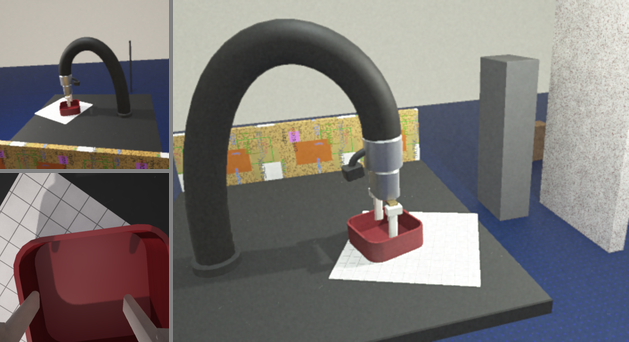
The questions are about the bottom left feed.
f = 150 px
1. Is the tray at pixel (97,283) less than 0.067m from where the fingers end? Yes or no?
yes
